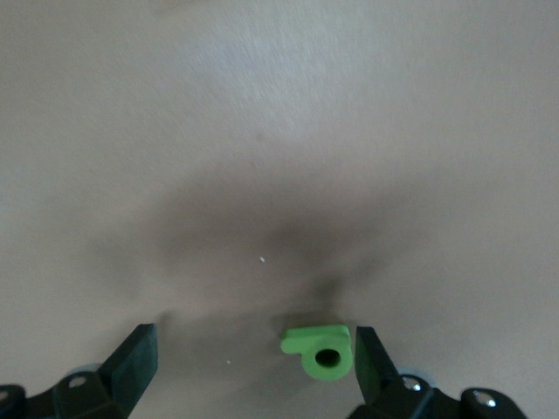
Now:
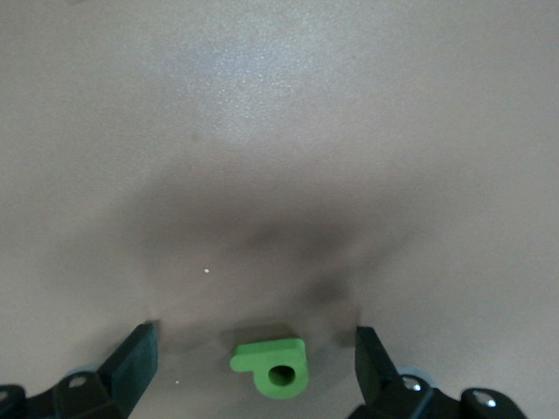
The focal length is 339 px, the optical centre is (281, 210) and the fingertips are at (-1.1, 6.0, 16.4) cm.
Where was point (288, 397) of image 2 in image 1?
[333, 379]
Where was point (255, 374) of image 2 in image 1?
[303, 357]
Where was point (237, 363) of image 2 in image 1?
[286, 346]
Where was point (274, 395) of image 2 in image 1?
[320, 377]
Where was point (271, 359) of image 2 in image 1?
[317, 343]
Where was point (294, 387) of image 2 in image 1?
[340, 369]
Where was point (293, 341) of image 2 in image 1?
[338, 327]
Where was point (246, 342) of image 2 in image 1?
[294, 326]
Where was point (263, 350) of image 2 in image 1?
[310, 334]
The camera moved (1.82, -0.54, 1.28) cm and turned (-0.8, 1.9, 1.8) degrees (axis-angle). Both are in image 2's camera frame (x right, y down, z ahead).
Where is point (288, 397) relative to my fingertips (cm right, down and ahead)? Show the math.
In image 1: (333, 379)
Lens distortion: small
Without the rotation = (333, 379) rotated by (0.8, -1.9, -1.8) degrees = (326, 371)
Disparity in x = 326 - 288 = 38 px
Pixels from centre = 326 - 281 = 45 px
Depth = (focal length * move right - pixels from centre * move ahead) / disparity = (339 * 1.82 - 45 * 1.28) / 38 = (616.98 - 57.6) / 38 = 559.38 / 38 = 14.7 cm
Right of the camera = (x - centre x) * depth / focal length = (288 - 281) * 14.7 / 339 = 0.3 cm
Down from the camera = (y - centre y) * depth / focal length = (397 - 210) * 14.7 / 339 = 8.1 cm
From the fingertips = (right, down, depth) - fingertips = (0.3, 8.1, 14.7) - (-1.1, 6.0, 16.4) = (1.4, 2.1, -1.7) cm
Would closing now pinch that exact spot? no
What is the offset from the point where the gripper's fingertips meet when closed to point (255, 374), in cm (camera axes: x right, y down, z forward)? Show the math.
In image 1: (303, 357)
Lens distortion: small
Without the rotation = (303, 357) rotated by (0.8, -1.9, -1.8) degrees = (296, 351)
Disparity in x = 296 - 255 = 41 px
Pixels from centre = 296 - 281 = 15 px
Depth = (focal length * move right - pixels from centre * move ahead) / disparity = (339 * 1.82 - 15 * 1.28) / 41 = (616.98 - 19.2) / 41 = 597.78 / 41 = 14.6 cm
Right of the camera = (x - centre x) * depth / focal length = (255 - 281) * 14.6 / 339 = -1.1 cm
Down from the camera = (y - centre y) * depth / focal length = (374 - 210) * 14.6 / 339 = 7.1 cm
From the fingertips = (right, down, depth) - fingertips = (-1.1, 7.1, 14.6) - (-1.1, 6.0, 16.4) = (0.0, 1.1, -1.8) cm
Would closing now pinch that exact spot? yes
